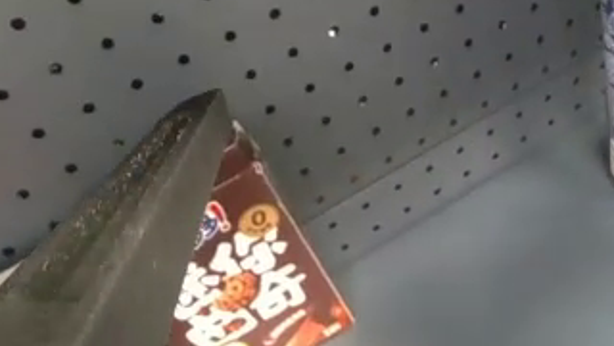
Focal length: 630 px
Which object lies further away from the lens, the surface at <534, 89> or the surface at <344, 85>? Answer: The surface at <534, 89>, by depth.
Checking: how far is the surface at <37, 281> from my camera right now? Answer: I'd say 8.7 centimeters.
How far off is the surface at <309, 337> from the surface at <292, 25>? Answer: That's roughly 18.6 centimeters.
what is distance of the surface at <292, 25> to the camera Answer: Close to 32.2 centimeters.
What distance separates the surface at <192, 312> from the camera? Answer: About 34.3 centimeters.
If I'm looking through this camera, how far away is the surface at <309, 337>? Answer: About 38.8 centimeters from the camera.
